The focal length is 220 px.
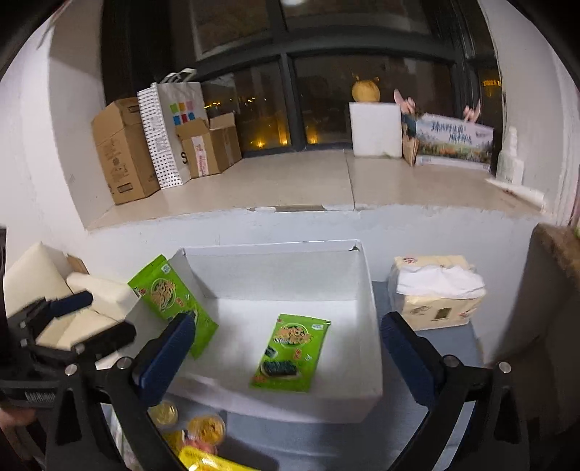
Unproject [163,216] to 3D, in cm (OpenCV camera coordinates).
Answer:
(-29.1, -8.1, 47.0)

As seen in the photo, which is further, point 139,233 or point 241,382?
point 139,233

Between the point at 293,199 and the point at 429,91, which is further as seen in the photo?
the point at 429,91

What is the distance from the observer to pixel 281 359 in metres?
0.266

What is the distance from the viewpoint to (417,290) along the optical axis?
0.240 metres

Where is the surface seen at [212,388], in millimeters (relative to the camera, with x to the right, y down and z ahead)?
(-63, 118, 157)

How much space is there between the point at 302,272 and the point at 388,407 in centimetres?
22.5

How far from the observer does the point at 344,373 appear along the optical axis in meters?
0.249

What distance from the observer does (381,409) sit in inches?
7.78

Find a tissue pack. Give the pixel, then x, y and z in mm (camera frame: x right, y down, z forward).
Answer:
(435, 290), at (187, 49, 231)

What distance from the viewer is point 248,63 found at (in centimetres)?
63.6

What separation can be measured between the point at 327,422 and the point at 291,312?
0.608 feet

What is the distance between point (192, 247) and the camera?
13.41 inches

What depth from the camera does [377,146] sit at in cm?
60.1

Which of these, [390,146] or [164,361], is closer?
[164,361]

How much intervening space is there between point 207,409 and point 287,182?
0.480 meters

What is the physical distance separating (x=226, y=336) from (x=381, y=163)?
0.589m

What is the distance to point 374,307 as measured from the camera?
0.193 metres
